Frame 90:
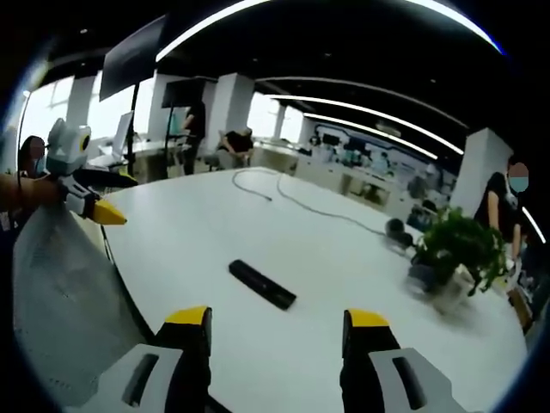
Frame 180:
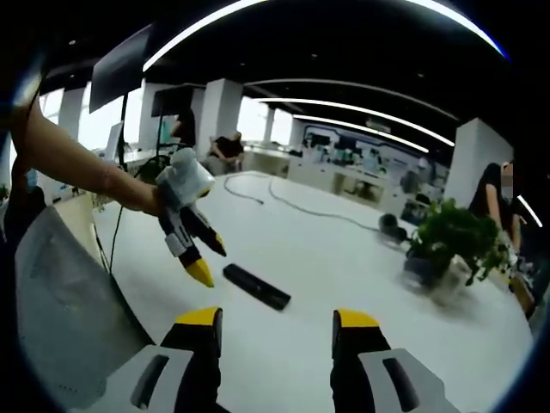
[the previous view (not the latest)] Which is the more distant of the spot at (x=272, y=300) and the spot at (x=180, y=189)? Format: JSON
{"value": "spot at (x=180, y=189)"}
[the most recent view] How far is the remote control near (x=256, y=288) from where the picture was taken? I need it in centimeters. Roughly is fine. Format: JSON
{"value_cm": 33}
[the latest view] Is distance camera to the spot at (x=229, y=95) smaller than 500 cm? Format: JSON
{"value": true}
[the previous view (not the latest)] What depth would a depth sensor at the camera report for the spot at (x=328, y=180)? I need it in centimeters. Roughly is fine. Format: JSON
{"value_cm": 264}
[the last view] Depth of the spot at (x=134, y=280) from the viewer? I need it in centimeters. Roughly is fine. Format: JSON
{"value_cm": 28}
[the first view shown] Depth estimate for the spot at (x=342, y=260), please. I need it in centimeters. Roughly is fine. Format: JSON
{"value_cm": 48}
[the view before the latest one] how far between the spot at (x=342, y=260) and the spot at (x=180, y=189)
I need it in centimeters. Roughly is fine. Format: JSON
{"value_cm": 67}
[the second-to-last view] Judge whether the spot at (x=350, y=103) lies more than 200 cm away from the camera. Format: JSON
{"value": true}
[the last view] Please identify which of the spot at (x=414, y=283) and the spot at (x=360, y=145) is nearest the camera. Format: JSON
{"value": "spot at (x=414, y=283)"}
